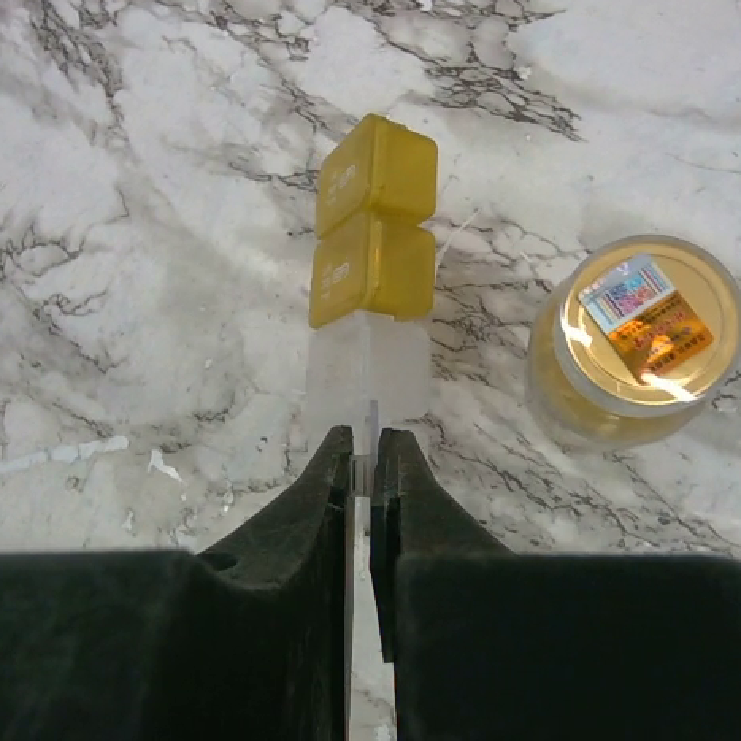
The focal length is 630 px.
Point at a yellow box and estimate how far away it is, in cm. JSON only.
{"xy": [381, 170], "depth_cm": 17.3}
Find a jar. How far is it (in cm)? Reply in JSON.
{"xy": [638, 337], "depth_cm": 13.3}
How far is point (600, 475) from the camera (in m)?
0.22
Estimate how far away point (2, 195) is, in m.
0.28
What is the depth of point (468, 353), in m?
0.24
